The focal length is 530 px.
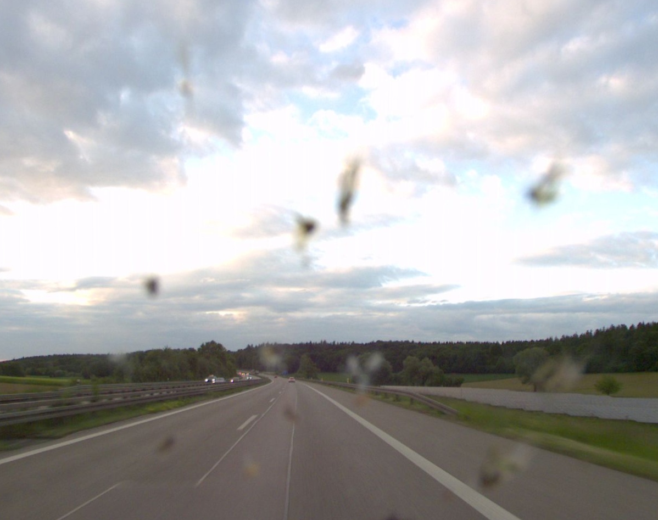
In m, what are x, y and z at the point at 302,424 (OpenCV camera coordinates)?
(-0.85, 5.10, 16.17)

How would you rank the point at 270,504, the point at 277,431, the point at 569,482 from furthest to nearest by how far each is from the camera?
the point at 277,431, the point at 569,482, the point at 270,504

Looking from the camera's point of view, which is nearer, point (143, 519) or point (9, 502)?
point (143, 519)

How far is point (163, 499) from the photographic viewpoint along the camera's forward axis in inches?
239

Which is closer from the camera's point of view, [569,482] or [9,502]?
[9,502]

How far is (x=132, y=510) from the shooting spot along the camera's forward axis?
18.0 ft

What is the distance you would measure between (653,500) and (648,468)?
2.27 meters

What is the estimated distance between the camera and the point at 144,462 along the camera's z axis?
900 cm

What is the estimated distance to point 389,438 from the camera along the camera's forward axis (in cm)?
1224

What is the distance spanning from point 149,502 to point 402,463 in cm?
444

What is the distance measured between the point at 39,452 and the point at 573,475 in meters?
10.0

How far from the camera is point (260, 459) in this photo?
9105 millimetres

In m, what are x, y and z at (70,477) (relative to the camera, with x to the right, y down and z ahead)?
(-4.06, 3.32, 7.61)

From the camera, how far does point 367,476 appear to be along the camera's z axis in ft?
24.7

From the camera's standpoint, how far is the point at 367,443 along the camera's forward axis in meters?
11.5

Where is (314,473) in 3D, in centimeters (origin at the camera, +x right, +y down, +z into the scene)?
(-22, 326, 785)

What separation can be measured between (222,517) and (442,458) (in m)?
5.04

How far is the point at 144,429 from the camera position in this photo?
49.8ft

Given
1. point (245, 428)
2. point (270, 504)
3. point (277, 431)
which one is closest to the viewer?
point (270, 504)

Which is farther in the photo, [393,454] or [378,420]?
[378,420]

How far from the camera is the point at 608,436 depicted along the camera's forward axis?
12336mm

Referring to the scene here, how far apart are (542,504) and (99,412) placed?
721 inches

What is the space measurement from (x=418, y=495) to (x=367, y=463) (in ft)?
8.68
